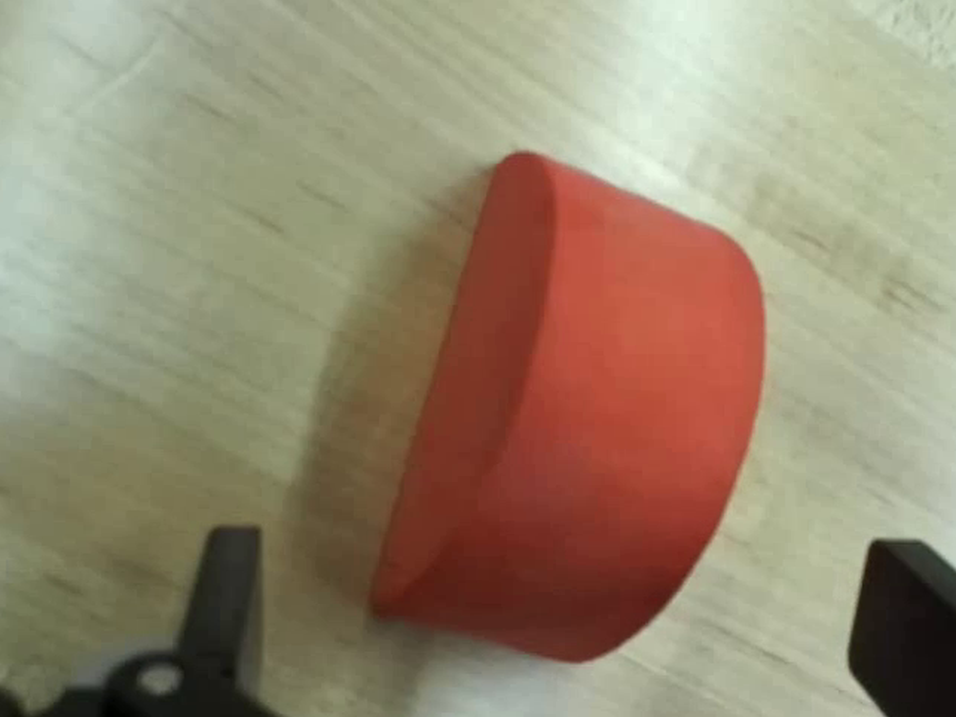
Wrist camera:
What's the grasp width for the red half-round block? 2.1 in
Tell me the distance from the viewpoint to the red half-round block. 5.9 in
